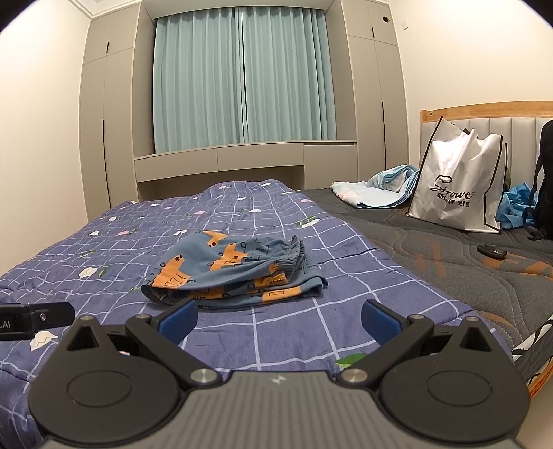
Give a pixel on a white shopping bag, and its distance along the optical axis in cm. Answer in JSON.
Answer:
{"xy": [460, 187], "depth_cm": 58.1}

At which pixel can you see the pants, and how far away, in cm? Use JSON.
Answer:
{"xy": [235, 273], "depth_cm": 30.7}

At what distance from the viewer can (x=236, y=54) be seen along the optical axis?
195.3cm

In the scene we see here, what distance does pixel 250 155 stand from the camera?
6.120 feet

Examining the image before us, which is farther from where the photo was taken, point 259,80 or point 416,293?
point 259,80

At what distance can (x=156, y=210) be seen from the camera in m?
1.062

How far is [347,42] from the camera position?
1667 mm

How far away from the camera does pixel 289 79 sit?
6.901 ft

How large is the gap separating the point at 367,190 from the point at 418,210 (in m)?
0.406

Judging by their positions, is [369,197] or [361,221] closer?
[361,221]

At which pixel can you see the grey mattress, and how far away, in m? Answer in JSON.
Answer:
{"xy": [449, 263], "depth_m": 0.419}

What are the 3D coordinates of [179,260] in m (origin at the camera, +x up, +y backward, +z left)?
(-0.028, -0.333, 0.139)

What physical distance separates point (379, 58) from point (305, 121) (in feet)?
3.151

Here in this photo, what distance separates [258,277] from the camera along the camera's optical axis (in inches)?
11.50

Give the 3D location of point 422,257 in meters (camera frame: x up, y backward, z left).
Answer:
(-0.034, -0.456, -0.282)

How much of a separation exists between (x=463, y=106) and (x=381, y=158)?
37.29 inches

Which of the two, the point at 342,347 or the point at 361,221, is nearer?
the point at 342,347

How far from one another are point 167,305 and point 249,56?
250.4cm

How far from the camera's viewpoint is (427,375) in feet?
0.166

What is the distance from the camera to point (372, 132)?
194.0cm
